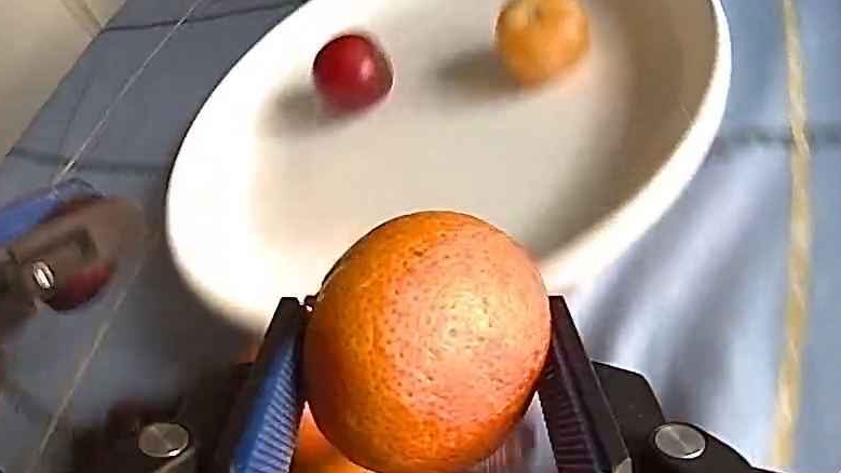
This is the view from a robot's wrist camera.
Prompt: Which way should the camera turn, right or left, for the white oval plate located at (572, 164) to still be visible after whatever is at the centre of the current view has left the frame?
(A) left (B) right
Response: B

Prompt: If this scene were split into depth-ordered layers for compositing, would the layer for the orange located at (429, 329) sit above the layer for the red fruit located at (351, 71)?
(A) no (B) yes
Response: B

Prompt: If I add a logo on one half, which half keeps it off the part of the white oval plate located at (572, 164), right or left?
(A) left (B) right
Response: A

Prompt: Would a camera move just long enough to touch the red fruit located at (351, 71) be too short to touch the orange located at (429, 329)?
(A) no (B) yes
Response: A

